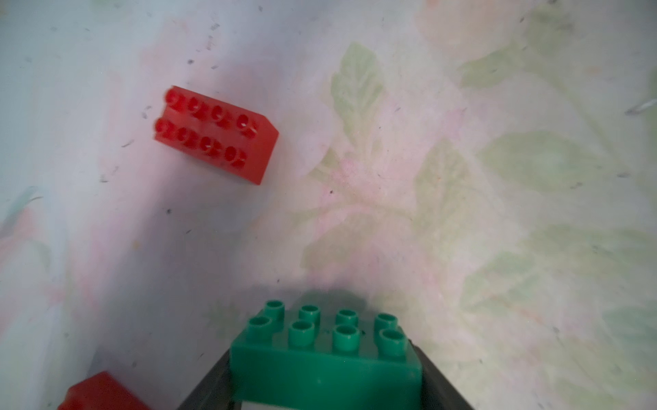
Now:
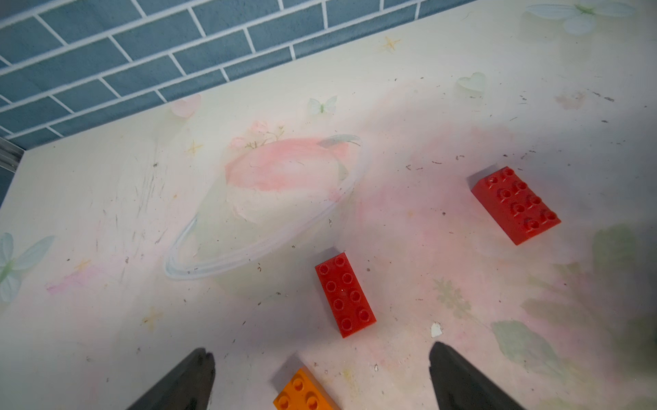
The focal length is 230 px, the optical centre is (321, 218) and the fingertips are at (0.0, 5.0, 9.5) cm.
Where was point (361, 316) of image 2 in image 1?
out of view
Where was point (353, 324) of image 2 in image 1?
out of view
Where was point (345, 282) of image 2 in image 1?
out of view
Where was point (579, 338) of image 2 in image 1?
[377, 253]
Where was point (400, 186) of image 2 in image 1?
[108, 215]
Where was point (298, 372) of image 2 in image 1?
out of view
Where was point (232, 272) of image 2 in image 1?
out of view
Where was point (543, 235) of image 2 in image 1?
[280, 142]
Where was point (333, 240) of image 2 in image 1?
[83, 356]
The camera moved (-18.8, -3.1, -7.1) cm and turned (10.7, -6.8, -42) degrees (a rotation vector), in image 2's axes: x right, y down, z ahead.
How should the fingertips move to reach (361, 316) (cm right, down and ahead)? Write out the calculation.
In image 1: out of view, so can't triangulate
Depth by eye ≈ 19.4 cm
Right of the camera ≈ 3.4 cm
Down from the camera ≈ 7.6 cm
Offset = (right, down, depth) − fingertips = (3.4, 7.6, 19.4) − (0.0, 5.0, 9.5) = (3.4, 2.6, 9.9) cm
Between the fingers? no
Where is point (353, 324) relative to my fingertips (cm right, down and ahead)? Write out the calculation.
In image 1: out of view, so can't triangulate
Depth by eye ≈ 19.4 cm
Right of the camera ≈ 2.7 cm
Down from the camera ≈ 8.3 cm
Offset = (right, down, depth) − fingertips = (2.7, 8.3, 19.4) − (0.0, 5.0, 9.5) = (2.7, 3.3, 9.9) cm
Between the fingers? no
